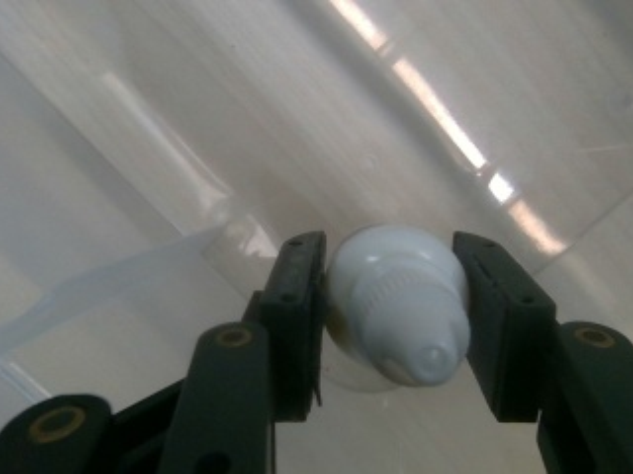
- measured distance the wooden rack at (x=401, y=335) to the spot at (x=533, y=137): wooden rack not visible
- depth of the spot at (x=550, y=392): 6.8 cm
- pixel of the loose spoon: not in this picture
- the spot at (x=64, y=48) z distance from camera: 15.8 cm
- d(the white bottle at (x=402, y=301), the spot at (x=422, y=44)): 11.0 cm
